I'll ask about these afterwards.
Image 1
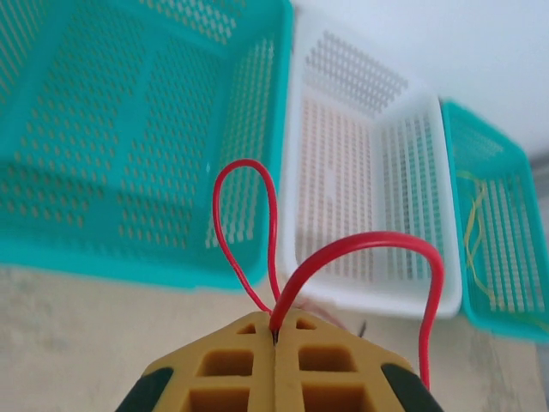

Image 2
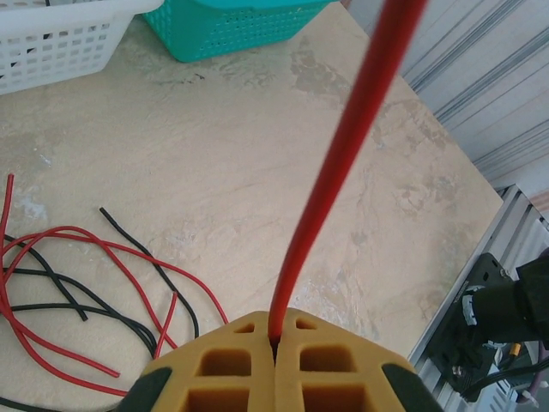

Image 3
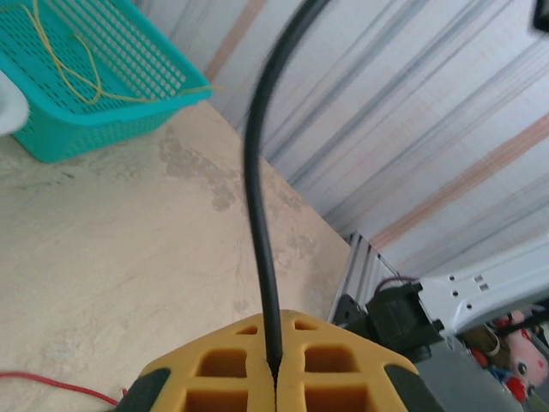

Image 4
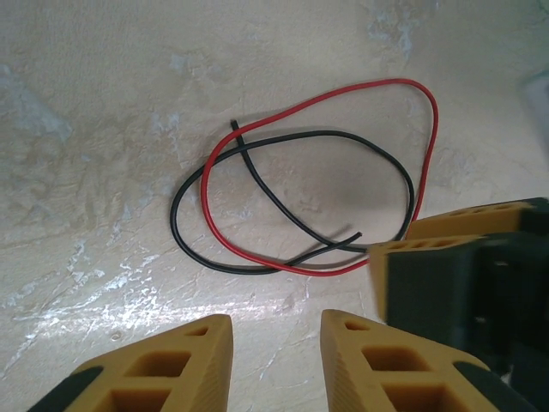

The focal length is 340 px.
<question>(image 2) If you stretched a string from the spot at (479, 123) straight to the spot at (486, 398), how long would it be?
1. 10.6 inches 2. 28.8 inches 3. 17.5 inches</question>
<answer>3. 17.5 inches</answer>
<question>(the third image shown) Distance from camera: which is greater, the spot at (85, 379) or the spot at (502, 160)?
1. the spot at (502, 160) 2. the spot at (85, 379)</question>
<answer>1. the spot at (502, 160)</answer>
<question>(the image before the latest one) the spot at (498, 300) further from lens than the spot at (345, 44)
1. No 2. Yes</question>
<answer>1. No</answer>
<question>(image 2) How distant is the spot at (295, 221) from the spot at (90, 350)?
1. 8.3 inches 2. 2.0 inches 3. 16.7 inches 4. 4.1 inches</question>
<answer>1. 8.3 inches</answer>
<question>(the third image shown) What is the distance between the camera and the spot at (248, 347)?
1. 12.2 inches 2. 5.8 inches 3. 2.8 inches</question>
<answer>3. 2.8 inches</answer>
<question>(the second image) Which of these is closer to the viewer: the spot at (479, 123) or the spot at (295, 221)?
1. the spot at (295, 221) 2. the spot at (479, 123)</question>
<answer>1. the spot at (295, 221)</answer>
